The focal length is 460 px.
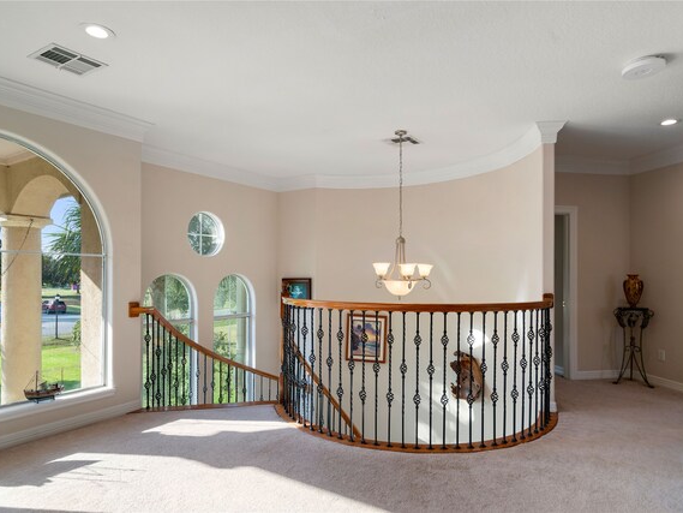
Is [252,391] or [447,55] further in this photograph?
[252,391]

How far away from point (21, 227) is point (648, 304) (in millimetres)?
6425

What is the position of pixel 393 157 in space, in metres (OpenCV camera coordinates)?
(0.63, -1.21, 5.61)

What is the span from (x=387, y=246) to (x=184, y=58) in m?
4.12

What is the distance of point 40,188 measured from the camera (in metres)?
3.84

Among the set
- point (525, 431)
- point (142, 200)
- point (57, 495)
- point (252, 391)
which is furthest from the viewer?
point (252, 391)

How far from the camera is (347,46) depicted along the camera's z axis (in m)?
2.81

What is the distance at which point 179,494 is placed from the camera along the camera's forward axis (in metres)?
2.63

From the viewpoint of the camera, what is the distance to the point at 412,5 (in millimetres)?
2388

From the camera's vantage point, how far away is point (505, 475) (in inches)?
109

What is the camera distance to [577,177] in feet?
18.3

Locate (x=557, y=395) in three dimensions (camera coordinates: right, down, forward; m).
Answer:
(2.23, 1.44, 4.68)

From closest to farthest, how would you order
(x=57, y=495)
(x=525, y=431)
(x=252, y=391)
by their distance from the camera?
1. (x=57, y=495)
2. (x=525, y=431)
3. (x=252, y=391)

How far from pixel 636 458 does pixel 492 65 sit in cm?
278

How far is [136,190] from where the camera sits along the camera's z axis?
441 centimetres

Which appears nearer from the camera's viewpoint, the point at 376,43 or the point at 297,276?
the point at 376,43

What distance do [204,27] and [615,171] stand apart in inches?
201

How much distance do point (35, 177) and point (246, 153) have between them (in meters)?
2.26

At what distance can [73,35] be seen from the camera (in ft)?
9.05

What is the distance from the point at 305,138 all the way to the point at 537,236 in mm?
2538

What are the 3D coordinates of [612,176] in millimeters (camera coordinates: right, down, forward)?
(3363, -997, 5597)

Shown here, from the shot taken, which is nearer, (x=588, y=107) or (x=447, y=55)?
(x=447, y=55)

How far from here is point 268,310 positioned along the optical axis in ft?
22.5
